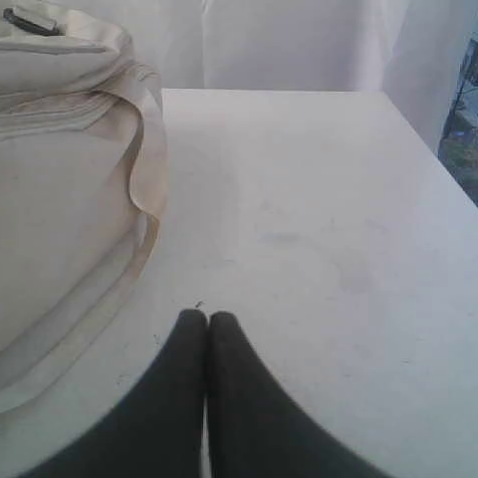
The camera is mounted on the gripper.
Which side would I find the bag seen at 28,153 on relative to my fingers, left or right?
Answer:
left
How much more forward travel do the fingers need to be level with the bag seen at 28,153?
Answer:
around 14.3 cm
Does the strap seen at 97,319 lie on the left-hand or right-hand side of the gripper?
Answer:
left
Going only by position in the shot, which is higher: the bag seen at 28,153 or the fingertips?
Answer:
the bag seen at 28,153
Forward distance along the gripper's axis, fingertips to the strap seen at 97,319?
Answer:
around 19.5 cm
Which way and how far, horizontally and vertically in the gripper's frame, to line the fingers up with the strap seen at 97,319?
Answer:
7.4 cm to the left; 11.1 cm down
